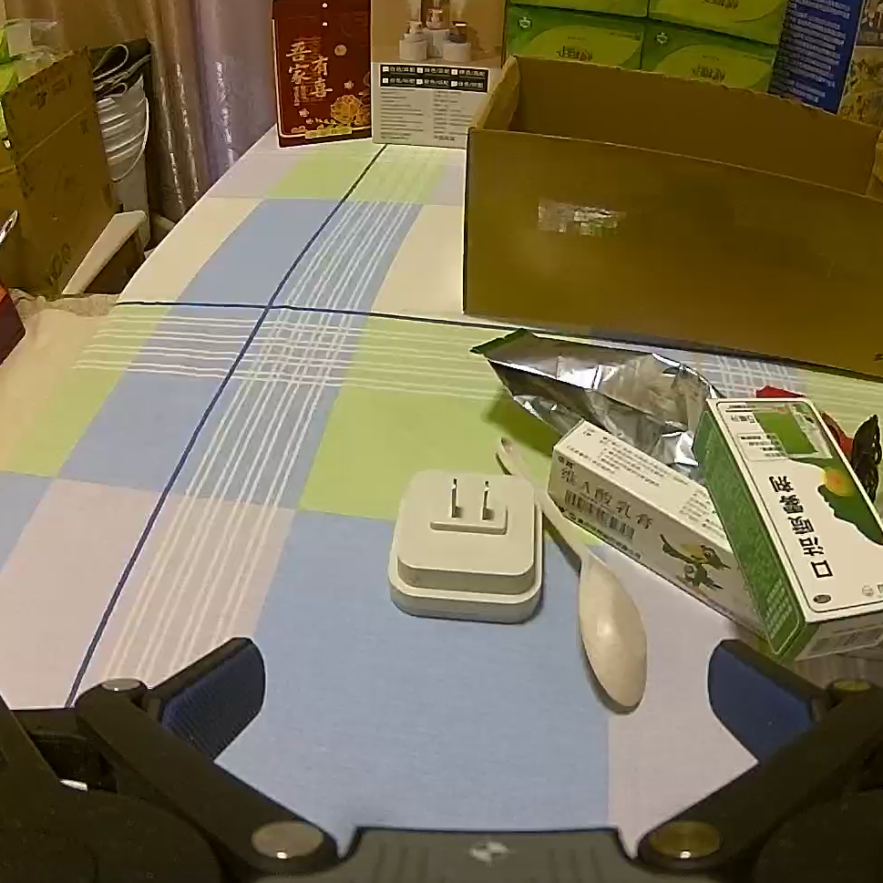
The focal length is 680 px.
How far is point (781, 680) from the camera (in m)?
0.107
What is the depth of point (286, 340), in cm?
41.8
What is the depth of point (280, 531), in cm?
31.2
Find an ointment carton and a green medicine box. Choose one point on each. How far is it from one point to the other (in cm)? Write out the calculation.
Ointment carton: pixel (639, 528), depth ≈ 29.7 cm
Green medicine box: pixel (802, 528), depth ≈ 23.4 cm
Difference across the image ≈ 5.0 cm
Depth difference = 29.7 − 23.4 = 6.3 cm
Straight-line distance = √(difference across the image² + depth difference²) = √(5.0² + 6.3²) = 8.0 cm
